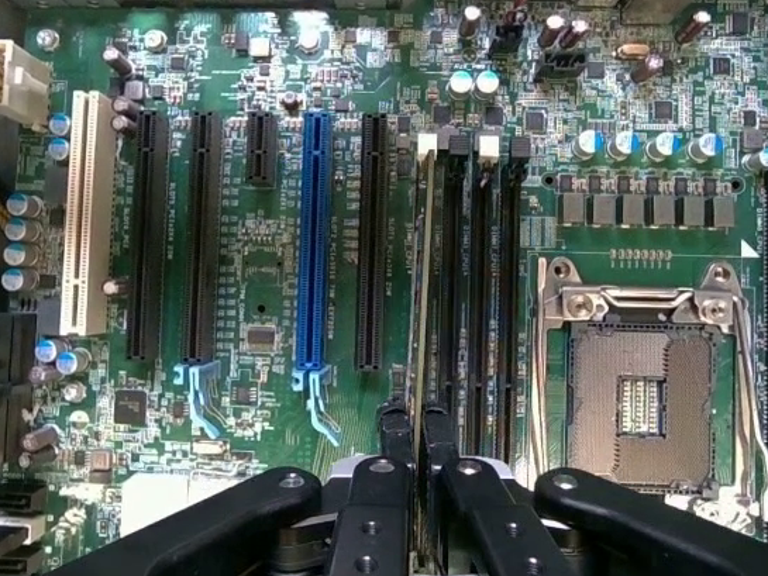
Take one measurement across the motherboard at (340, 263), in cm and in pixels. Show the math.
Real span ≈ 27.0 cm
Endpoints: (5, 278), (763, 246)
Apparent span = √((763 - 5)² + (278 - 246)²) = 759 px
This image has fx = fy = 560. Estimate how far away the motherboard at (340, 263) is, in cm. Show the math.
Depth = focal length · real span / apparent span = 560 · 27.0 / 759 = 19.9 cm
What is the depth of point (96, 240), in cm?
19.5
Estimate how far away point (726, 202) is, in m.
0.191
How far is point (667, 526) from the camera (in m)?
0.088
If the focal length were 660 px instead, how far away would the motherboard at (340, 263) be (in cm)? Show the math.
Depth = focal length · real span / apparent span = 660 · 27.0 / 759 = 23.5 cm
